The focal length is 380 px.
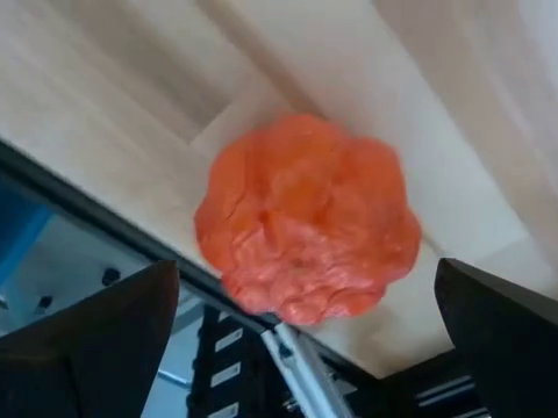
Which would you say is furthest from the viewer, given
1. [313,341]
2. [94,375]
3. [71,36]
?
[313,341]

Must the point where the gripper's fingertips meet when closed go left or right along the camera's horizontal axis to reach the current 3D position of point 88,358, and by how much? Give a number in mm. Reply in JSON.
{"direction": "left", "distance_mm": 42}

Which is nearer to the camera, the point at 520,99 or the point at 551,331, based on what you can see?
the point at 551,331

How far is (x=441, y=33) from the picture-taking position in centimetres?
13.4

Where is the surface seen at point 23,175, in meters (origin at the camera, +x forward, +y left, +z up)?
(0.168, 0.115, 0.015)

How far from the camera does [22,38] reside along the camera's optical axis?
0.431ft

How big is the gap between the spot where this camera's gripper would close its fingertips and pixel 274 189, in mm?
30

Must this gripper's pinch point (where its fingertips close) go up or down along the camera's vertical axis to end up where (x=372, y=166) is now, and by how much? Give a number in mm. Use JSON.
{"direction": "up", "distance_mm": 34}

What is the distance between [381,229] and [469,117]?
0.230 ft

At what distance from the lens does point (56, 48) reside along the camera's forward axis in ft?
0.438

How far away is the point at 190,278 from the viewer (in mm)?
214

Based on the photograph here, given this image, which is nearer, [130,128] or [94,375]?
[94,375]

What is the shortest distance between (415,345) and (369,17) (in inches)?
8.71

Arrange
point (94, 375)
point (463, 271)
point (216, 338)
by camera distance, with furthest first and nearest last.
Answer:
1. point (216, 338)
2. point (463, 271)
3. point (94, 375)

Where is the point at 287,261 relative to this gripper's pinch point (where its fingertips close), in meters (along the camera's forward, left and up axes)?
(0.015, 0.007, 0.002)

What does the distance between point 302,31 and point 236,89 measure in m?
0.032

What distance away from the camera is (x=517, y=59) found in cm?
14.0

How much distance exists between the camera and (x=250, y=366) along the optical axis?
382 millimetres

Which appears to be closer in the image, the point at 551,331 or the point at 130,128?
the point at 551,331

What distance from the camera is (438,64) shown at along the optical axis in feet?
0.462

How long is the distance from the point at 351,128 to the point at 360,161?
0.030 meters

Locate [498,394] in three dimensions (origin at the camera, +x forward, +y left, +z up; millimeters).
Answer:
(81, -48, -40)

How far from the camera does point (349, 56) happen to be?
138 millimetres

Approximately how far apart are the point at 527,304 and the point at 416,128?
0.098 meters

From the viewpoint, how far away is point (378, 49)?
5.39 inches

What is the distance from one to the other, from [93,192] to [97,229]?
0.024 m

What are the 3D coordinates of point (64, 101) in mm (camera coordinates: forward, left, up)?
(146, 84, 42)
